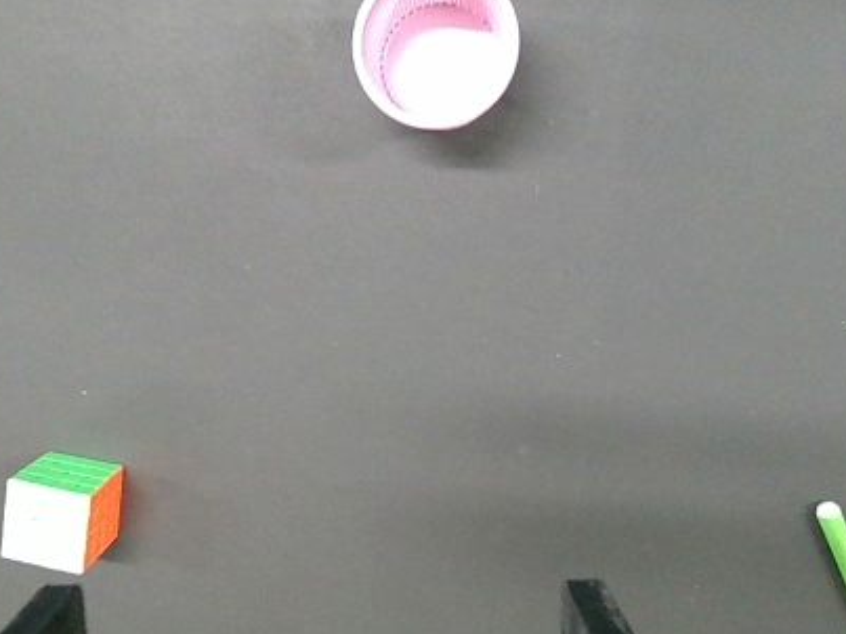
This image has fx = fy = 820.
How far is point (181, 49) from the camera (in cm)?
54.7
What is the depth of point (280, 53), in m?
0.541
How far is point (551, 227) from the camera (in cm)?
54.3
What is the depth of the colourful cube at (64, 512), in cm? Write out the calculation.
Physical size ~ 8.3 cm
Opposite edges: (5, 503), (121, 522)
Size in pixels = sqrt((121 - 5)**2 + (522 - 503)**2) = 118 px
Distance from the camera = focal length * physical size / size in pixels = 820 * 8.3 / 118 = 57.7 cm
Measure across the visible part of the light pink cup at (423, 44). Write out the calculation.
Physical size ~ 9.2 cm
Opposite edges: (351, 44), (519, 44)
Size in pixels = 519 - 351 = 168 px
